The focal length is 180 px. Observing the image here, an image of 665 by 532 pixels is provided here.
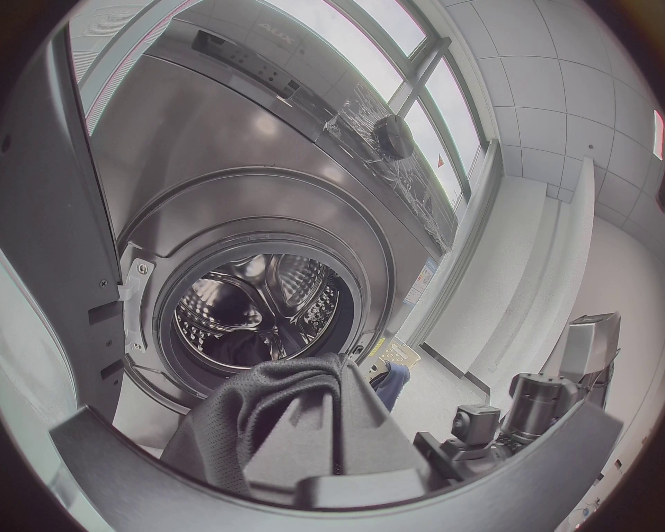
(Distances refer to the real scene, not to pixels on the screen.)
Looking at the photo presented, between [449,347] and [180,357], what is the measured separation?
2540 millimetres

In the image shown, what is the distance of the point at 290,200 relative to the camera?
0.18 metres

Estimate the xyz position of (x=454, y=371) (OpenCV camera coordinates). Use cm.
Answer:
(149.4, 129.8, 174.8)

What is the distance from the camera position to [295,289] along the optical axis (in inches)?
23.05

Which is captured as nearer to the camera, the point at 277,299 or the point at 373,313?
the point at 373,313

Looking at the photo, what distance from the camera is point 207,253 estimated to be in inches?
6.25

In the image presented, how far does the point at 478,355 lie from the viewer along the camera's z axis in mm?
1635

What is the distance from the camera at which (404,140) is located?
19.6cm

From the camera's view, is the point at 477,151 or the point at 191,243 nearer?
the point at 191,243

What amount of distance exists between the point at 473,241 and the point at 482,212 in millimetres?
407

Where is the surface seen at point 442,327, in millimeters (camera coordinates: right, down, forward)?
(1415, 800, 2043)

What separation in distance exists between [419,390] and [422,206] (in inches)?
57.50

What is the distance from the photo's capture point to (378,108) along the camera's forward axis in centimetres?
17.7

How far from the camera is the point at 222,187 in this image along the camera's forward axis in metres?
0.15

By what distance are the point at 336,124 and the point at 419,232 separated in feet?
0.73

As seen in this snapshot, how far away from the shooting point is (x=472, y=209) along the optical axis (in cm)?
171.0

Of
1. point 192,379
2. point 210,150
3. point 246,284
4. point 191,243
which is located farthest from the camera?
point 246,284
